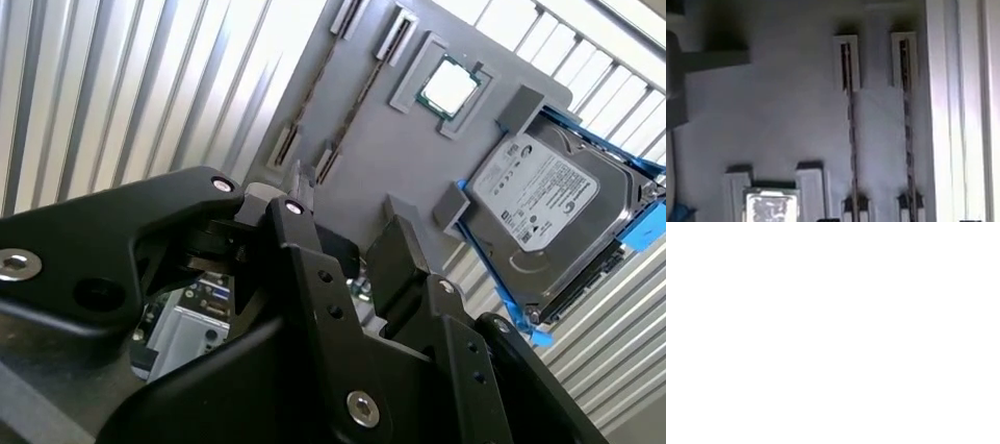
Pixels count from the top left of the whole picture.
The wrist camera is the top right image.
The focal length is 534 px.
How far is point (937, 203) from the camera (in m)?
0.356
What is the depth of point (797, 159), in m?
0.352
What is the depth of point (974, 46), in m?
0.348
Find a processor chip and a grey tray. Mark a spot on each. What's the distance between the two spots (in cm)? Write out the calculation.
Processor chip: pixel (770, 217), depth ≈ 34.3 cm
Grey tray: pixel (797, 93), depth ≈ 34.8 cm
Gap in the image plane ≈ 8.2 cm
Depth gap = 34.8 - 34.3 = 0.5 cm
Distance = √(gap in the image plane² + depth gap²) = √(8.2² + 0.5²) = 8.2 cm
